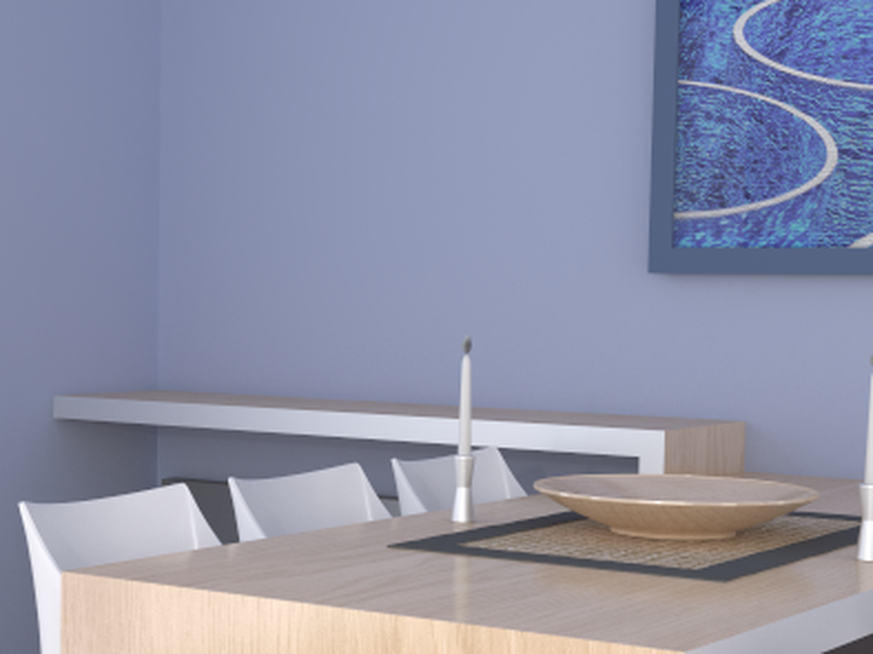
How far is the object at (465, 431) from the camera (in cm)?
364.7
